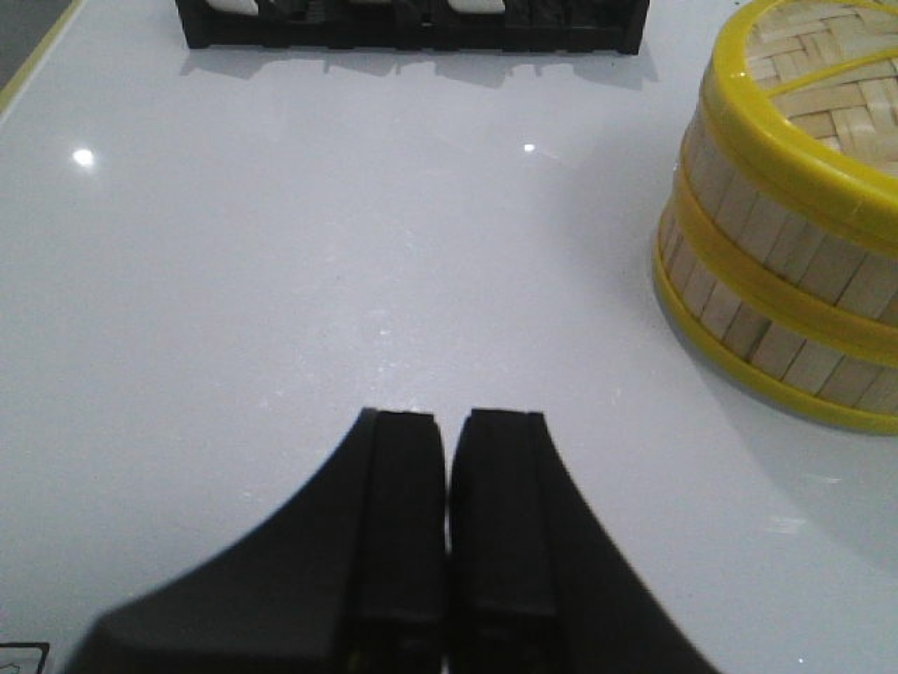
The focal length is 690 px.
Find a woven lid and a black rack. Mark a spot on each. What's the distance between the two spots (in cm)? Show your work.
Woven lid: pixel (800, 91), depth: about 31.8 cm
Black rack: pixel (338, 24), depth: about 60.3 cm
Gap in the image plane: about 29.7 cm
Depth gap = 60.3 - 31.8 = 28.5 cm
Total distance = sqrt(gap in the image plane^2 + depth gap^2) = sqrt(29.7^2 + 28.5^2) = 41.2 cm
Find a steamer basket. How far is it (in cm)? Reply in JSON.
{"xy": [778, 249], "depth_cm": 32.5}
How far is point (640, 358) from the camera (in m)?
0.394
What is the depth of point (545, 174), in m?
0.506
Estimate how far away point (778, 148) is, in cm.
30.5
